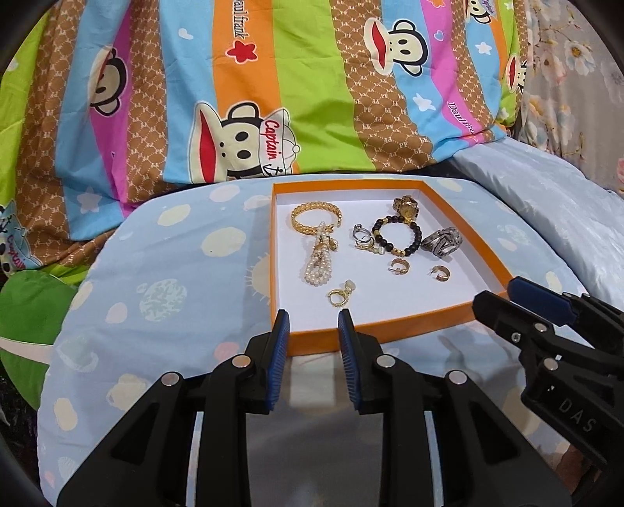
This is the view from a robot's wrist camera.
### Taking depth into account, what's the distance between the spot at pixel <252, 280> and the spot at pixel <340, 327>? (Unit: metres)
I get 0.115 metres.

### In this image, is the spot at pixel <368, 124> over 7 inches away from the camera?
Yes

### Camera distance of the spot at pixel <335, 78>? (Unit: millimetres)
It's roughly 405 millimetres from the lens.

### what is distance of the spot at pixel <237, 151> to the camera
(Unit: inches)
It's roughly 15.2 inches from the lens.

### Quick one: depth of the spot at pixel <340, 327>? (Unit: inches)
I'd estimate 4.3 inches.

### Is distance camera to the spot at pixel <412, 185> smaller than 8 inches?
No

